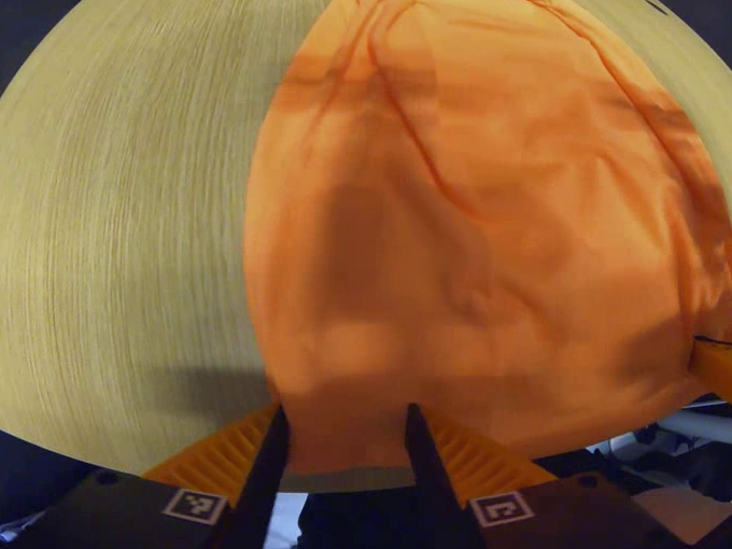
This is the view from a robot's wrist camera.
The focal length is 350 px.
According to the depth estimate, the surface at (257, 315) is 0.154 metres from the camera.
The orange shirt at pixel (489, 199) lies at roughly 0.161 metres from the camera.
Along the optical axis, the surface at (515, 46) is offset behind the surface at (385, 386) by 0.030 metres.
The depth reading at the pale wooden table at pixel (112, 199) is 0.159 metres.
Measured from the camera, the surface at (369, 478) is 0.152 metres away.
